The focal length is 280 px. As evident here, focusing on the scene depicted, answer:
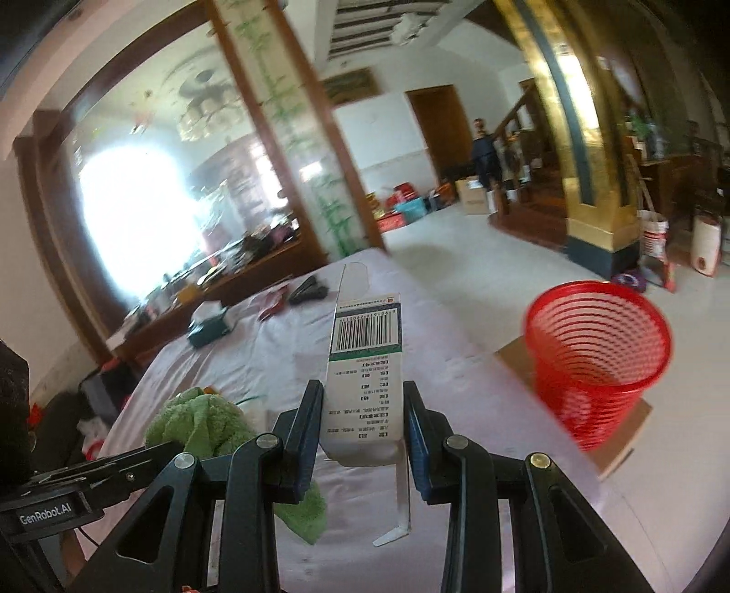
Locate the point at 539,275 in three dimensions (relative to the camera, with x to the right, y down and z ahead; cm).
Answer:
(131.9, -29.2, 173.7)

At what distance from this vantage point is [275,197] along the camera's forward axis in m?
1.129

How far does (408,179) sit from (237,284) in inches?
161.56

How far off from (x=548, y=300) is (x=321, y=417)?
1.157 ft

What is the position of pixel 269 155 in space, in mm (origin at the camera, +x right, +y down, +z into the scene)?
(-346, -617, 918)

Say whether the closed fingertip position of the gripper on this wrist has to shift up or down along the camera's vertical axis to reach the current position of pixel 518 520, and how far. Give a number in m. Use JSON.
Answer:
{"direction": "down", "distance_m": 0.021}

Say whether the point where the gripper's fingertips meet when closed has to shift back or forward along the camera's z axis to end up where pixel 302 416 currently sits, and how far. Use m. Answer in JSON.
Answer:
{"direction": "back", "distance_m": 0.038}

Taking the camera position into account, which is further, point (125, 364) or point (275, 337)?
point (125, 364)

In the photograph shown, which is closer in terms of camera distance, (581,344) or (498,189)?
(581,344)

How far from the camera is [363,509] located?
21.5 cm

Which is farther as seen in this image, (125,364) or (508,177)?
(508,177)

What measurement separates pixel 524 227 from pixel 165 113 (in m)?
3.848

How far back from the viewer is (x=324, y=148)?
3.403ft

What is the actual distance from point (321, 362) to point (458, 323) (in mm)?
227

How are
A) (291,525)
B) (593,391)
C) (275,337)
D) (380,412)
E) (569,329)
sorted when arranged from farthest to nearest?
(275,337), (569,329), (593,391), (291,525), (380,412)

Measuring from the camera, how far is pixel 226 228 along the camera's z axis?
6.855 ft

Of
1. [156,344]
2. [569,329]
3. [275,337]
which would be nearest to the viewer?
[569,329]

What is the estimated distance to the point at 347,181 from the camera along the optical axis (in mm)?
1093

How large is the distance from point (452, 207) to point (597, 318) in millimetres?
4145

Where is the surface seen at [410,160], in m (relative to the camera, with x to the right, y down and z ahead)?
(0.862, -2.598, 4.146)

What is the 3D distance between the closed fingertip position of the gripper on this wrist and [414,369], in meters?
0.239

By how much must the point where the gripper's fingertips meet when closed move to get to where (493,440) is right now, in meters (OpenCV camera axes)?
(0.124, 0.080, 0.092)

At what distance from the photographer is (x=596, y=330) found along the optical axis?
311mm

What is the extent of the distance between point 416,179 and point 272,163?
3.981 m

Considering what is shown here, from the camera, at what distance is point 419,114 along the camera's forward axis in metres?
3.809

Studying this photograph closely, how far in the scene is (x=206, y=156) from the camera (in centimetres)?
229.9

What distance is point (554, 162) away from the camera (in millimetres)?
2201
